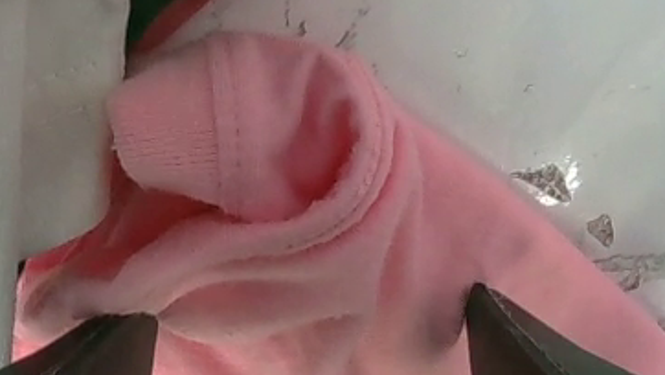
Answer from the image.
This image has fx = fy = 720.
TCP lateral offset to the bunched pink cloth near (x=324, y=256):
3mm to the right
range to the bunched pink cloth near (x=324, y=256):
132mm
